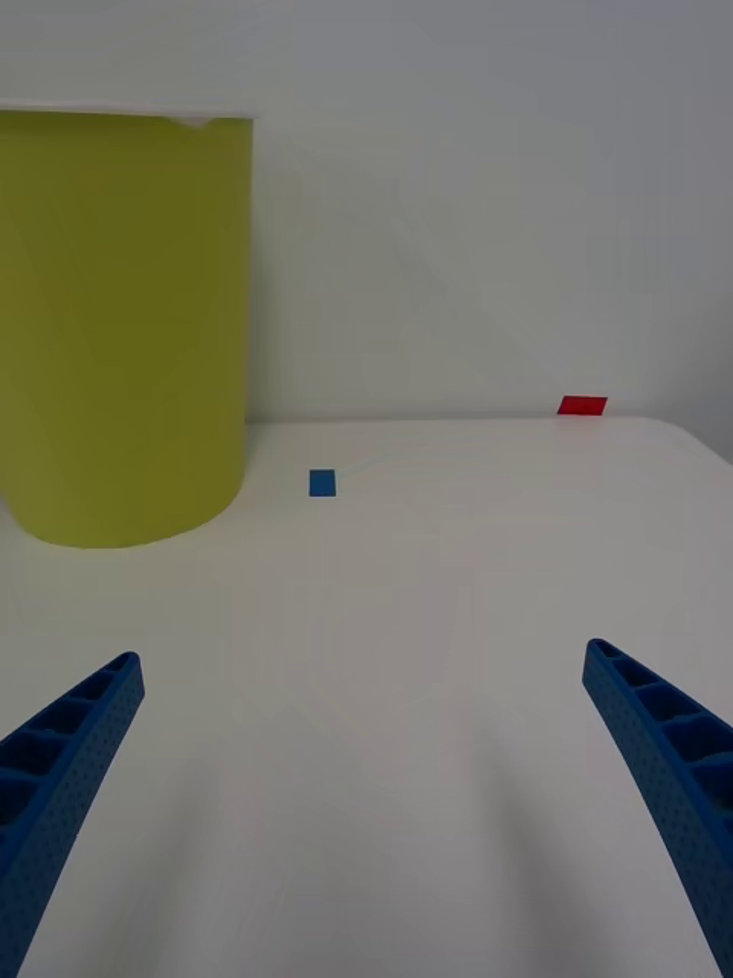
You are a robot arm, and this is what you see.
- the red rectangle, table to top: 1.5 cm.
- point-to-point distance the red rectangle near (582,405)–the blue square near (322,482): 27.2 cm.
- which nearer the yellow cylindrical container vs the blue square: The yellow cylindrical container.
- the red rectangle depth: 55.7 cm.
